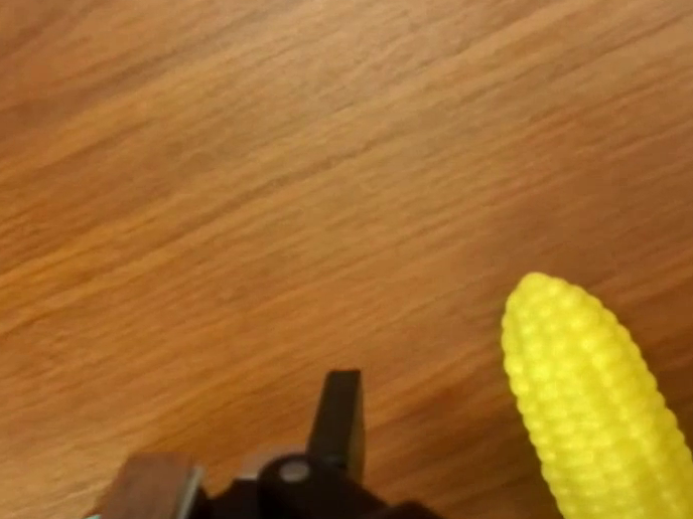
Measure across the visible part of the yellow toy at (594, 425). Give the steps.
True size ≈ 3.1 cm
Endpoints: (534, 450), (664, 397)
Size in pixels = √((664 - 534)² + (450 - 397)²) = 140 px
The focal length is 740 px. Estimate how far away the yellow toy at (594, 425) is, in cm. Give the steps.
Distance from the camera = focal length × true size / size in pixels = 740 × 3.1 / 140 = 16.4 cm
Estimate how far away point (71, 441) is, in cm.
22.0
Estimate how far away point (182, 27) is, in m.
0.196
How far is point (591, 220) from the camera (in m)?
0.187
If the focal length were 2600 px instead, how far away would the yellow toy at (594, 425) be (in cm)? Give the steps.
Distance from the camera = focal length × true size / size in pixels = 2600 × 3.1 / 140 = 57.6 cm
